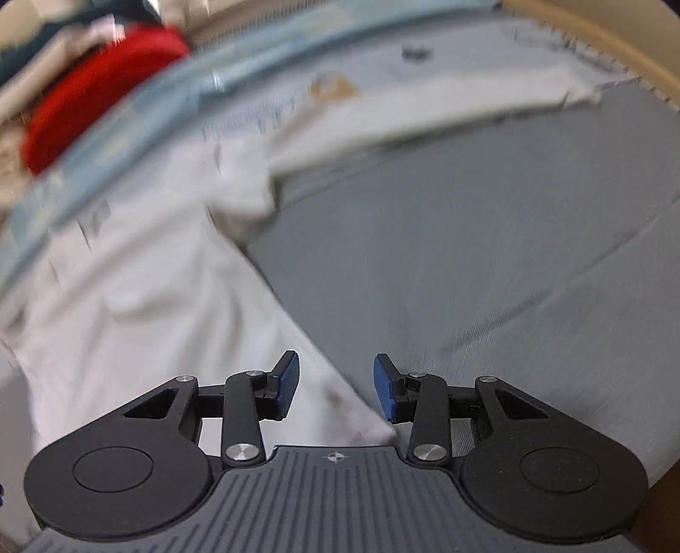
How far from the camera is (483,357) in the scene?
0.640 ft

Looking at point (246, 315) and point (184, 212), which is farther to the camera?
point (184, 212)

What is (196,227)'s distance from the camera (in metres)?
0.324

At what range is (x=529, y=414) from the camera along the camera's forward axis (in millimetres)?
69

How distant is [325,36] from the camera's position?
1.788 ft

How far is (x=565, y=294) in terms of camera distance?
0.194m

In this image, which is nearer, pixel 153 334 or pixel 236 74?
pixel 153 334

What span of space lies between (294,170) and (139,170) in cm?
38.6

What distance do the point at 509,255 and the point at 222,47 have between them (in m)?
0.839

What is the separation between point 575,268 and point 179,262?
0.372 meters

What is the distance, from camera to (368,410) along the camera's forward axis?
0.658 feet

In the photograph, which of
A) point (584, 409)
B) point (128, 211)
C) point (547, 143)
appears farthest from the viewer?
point (128, 211)

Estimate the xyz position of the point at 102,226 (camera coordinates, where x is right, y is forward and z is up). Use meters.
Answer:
(-0.408, 0.445, 0.105)

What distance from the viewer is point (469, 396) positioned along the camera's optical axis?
0.084 meters

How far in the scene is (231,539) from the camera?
1.39 inches

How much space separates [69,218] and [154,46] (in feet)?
1.598

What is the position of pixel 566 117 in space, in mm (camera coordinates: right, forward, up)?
(289, 279, 212)
